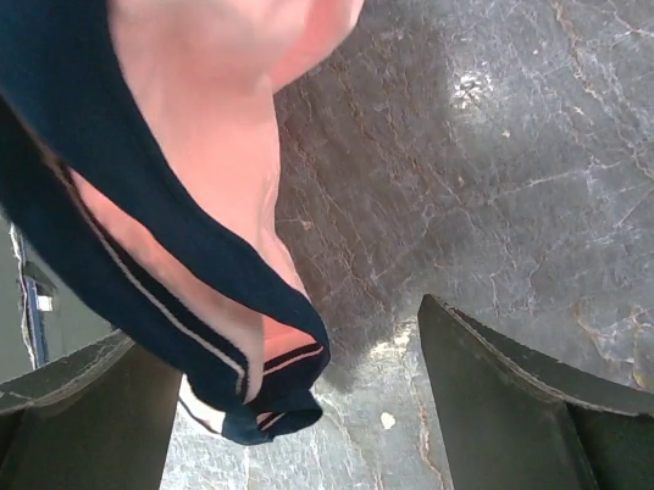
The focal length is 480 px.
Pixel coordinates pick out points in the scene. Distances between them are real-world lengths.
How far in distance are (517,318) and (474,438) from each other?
107mm

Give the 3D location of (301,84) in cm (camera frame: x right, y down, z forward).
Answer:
(-1.2, -7.7, 22.9)

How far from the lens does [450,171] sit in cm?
20.7

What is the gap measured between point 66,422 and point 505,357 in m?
0.078

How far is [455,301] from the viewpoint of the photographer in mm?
208

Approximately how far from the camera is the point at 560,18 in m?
0.190

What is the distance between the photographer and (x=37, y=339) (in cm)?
29.4

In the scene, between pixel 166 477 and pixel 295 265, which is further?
pixel 166 477

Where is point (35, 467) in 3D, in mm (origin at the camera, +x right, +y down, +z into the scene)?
(-40, 31, 64)

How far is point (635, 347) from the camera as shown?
18.5 centimetres

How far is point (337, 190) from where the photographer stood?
0.737 feet

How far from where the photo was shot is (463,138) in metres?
0.204

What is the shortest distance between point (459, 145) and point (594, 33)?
65 millimetres

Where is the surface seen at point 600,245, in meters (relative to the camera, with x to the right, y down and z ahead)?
(0.106, 0.000, 0.188)

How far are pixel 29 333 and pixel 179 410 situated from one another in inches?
4.66

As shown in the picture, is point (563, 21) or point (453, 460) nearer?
point (453, 460)

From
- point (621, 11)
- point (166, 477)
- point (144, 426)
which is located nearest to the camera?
point (144, 426)

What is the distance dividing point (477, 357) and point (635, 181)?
0.422ft

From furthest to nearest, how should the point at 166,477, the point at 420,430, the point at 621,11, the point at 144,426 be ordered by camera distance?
the point at 166,477, the point at 420,430, the point at 621,11, the point at 144,426

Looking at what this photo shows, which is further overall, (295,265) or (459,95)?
(295,265)

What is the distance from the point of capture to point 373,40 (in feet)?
0.710

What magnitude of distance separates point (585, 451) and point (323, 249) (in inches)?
6.73

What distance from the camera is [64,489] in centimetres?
7.1
